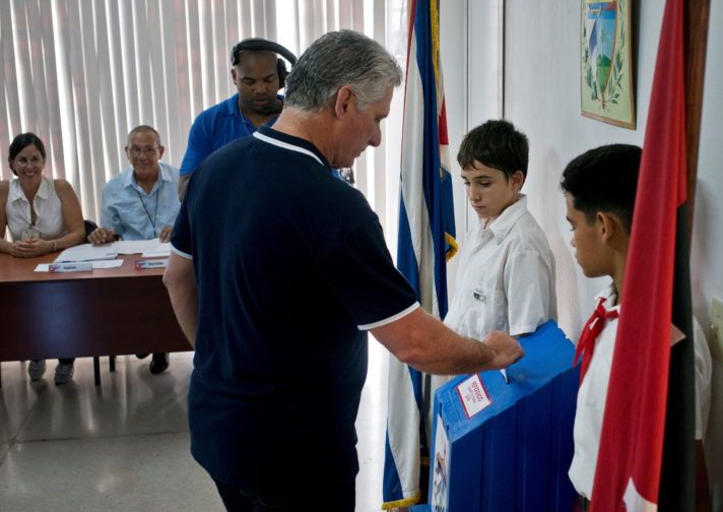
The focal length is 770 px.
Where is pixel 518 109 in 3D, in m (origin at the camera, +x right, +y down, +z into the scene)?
(0.61, -0.57, 2.98)

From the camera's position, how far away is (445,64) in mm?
4429

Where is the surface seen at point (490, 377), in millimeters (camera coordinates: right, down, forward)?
(317, 297, 1891)

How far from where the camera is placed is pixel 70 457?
3.29 metres

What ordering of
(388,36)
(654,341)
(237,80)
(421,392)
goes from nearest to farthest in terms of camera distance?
(654,341), (421,392), (237,80), (388,36)

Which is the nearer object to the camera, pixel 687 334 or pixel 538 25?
pixel 687 334

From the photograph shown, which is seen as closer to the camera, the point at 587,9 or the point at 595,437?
the point at 595,437

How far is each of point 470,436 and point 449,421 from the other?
0.11m

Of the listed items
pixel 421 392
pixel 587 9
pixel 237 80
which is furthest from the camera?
pixel 237 80

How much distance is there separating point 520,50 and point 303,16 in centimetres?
254

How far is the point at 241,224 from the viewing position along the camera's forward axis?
1.41 m

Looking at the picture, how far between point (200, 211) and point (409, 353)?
49cm

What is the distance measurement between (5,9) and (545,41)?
386cm

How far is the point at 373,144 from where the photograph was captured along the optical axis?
1564 mm

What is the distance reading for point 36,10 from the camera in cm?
499

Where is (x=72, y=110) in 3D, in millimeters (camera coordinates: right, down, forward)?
(-1916, -967, 5137)

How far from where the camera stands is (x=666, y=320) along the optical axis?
3.54 ft

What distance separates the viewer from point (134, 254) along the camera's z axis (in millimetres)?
3858

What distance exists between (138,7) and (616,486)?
4.71m

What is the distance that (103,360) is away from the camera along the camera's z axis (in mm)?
4460

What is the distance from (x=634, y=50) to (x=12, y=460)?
114 inches

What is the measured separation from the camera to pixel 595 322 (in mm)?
1498

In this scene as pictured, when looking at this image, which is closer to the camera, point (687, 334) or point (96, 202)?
point (687, 334)
